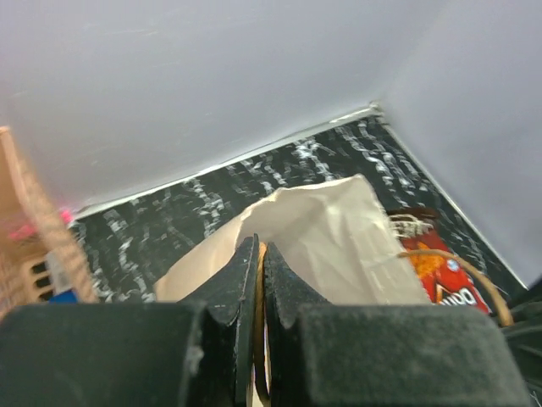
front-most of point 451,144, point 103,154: point 103,154
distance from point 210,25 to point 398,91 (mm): 580
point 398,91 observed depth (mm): 836
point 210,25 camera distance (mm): 429
